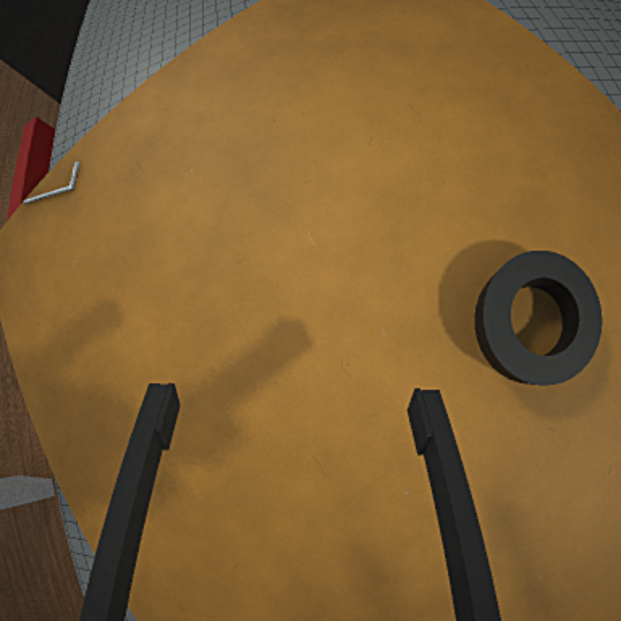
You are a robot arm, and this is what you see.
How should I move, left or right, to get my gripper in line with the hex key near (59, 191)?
Going by the photo, left.
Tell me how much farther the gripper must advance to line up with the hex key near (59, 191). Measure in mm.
Something like 168 millimetres.
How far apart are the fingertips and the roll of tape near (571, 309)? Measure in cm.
Close to 12.4 centimetres.
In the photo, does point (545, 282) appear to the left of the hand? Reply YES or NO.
NO
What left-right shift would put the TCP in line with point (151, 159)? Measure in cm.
Looks like 9.1 centimetres left.
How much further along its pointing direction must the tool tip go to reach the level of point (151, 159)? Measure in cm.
Point (151, 159): 16.0 centimetres.
